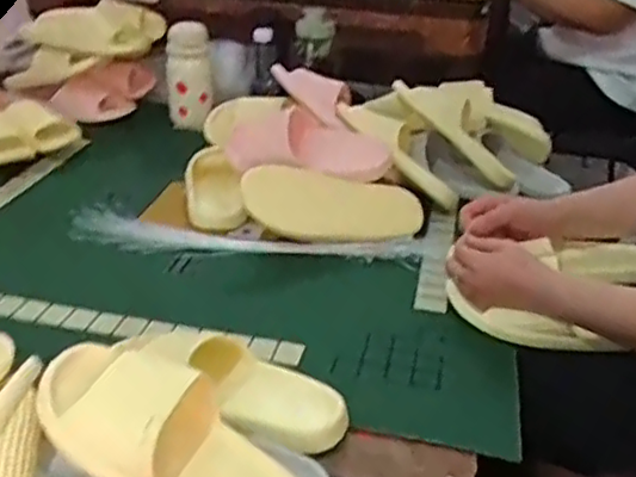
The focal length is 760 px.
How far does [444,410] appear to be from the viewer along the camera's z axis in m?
0.79

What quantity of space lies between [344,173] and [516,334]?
407 mm

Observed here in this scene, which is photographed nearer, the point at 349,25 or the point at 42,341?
the point at 42,341

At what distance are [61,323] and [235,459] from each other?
371 millimetres

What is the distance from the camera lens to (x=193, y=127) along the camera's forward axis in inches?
59.44

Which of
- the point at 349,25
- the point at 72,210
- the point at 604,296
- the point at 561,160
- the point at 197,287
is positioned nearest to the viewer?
the point at 604,296

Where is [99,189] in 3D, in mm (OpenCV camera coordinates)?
(-362, -82, 1256)

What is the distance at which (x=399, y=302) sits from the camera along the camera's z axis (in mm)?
964

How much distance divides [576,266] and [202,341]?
1.803ft

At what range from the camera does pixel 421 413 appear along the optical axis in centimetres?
80.1

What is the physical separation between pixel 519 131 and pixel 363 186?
386 millimetres

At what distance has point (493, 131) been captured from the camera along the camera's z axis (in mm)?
1351

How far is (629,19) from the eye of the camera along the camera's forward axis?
161.1cm

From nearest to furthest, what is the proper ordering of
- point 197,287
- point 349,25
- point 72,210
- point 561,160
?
point 197,287 < point 72,210 < point 349,25 < point 561,160

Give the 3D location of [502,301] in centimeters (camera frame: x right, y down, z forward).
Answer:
(22.3, 7.5, 91.0)

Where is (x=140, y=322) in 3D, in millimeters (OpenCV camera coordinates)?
(-208, 98, 886)

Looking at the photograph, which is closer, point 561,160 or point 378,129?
point 378,129

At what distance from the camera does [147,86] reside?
1.64 metres

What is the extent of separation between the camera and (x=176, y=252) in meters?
1.06

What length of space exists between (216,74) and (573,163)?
0.92 meters

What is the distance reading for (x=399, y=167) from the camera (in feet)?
3.90

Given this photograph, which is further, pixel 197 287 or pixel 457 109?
pixel 457 109

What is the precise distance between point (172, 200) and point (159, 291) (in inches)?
9.88
